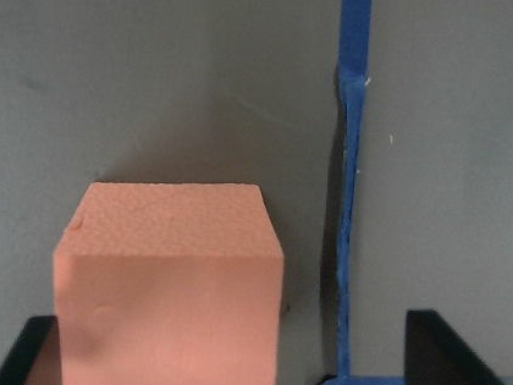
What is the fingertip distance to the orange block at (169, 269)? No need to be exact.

approx 3 cm

